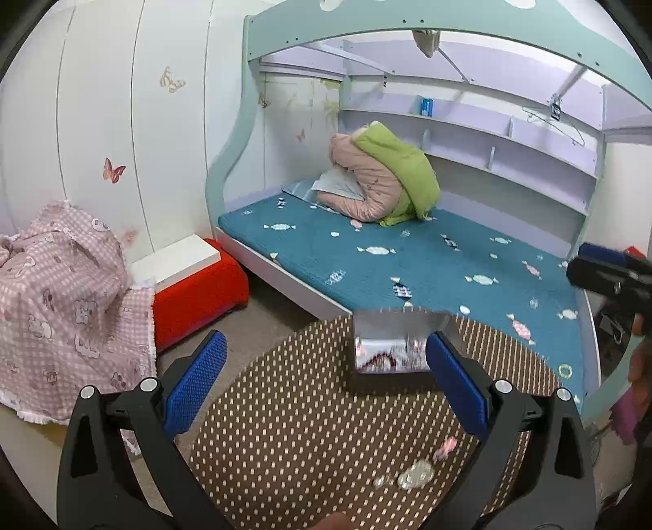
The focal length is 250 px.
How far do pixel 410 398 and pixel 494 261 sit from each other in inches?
43.28

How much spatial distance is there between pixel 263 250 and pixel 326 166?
109.5 cm

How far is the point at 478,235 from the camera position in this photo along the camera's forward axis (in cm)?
130.6

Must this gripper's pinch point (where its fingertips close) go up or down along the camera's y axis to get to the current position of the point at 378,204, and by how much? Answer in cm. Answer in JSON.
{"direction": "up", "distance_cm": 33.9}

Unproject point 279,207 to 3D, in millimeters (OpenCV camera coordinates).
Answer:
(-282, -330, 1462)

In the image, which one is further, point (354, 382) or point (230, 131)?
point (230, 131)

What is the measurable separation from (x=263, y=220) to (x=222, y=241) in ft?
0.882

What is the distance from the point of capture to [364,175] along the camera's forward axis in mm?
1277

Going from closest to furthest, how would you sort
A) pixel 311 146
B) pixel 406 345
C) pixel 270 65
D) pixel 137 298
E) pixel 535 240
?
pixel 406 345, pixel 137 298, pixel 270 65, pixel 535 240, pixel 311 146

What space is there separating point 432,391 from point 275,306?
3.889ft

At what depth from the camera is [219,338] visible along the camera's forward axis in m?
0.105

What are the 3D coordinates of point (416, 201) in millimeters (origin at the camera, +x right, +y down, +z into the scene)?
(492, -333, 1276)

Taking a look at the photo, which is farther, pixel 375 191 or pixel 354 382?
pixel 375 191

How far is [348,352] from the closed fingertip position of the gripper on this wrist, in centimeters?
23.6

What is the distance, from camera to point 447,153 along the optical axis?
137.9 centimetres

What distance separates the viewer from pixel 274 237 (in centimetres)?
118.3

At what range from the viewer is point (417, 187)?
1251 millimetres

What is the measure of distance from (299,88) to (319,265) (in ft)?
4.053

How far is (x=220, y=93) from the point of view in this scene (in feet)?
3.357

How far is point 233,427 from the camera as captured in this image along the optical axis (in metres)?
0.237

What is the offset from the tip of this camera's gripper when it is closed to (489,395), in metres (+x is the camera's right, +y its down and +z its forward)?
(0.053, 0.008, -0.071)

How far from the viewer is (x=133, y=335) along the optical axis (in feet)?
2.453

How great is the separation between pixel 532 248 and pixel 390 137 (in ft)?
3.741

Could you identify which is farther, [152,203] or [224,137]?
[224,137]

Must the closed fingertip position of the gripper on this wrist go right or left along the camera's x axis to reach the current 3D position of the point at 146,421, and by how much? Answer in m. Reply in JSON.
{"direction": "left", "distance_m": 0.050}

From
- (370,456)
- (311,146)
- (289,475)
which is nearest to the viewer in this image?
(289,475)

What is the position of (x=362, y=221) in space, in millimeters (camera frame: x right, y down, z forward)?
(199, -224, 1359)
